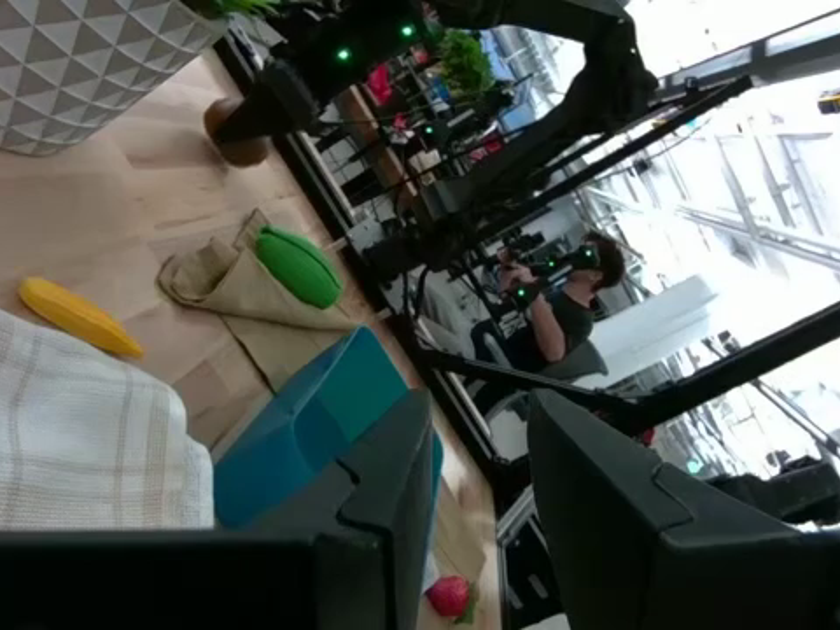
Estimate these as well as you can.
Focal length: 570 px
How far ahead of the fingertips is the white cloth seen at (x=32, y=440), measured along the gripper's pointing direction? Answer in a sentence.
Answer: Only counting the approach direction, the white cloth seen at (x=32, y=440) is forward of the fingertip plane by 76mm.
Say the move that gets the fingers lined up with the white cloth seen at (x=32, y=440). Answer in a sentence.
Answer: Depth aside, aligning with the white cloth seen at (x=32, y=440) needs a move of 155mm left and 53mm down.
